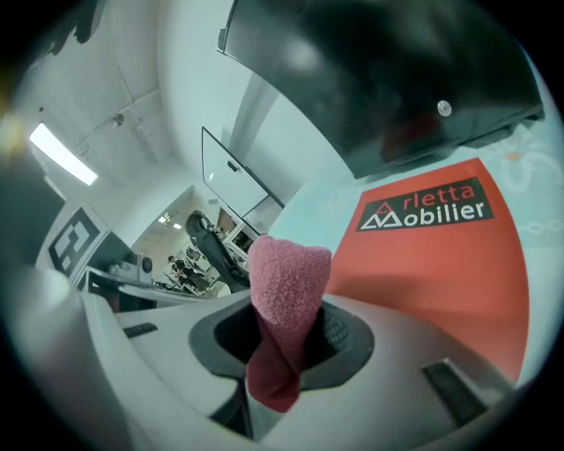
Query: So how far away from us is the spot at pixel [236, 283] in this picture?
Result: ~89.8 cm.
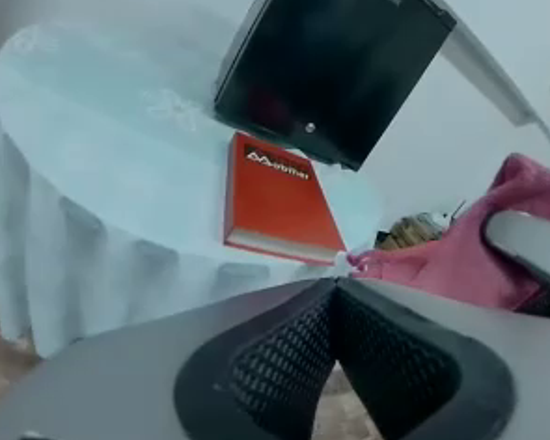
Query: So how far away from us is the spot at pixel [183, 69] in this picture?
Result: ~69.5 cm.
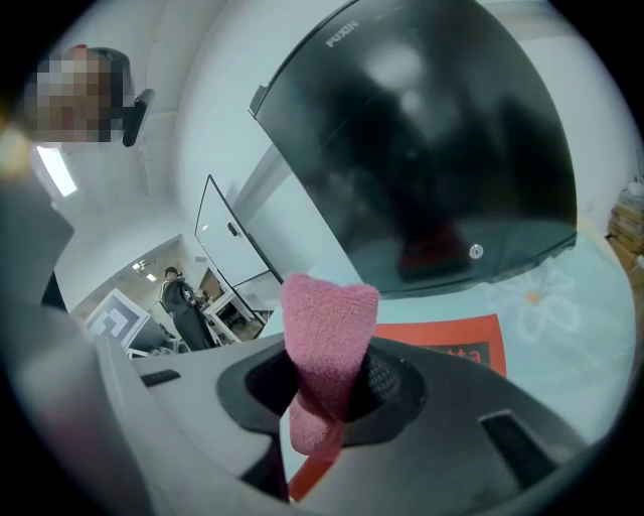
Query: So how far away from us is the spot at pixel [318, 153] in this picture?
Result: ~20.2 cm.
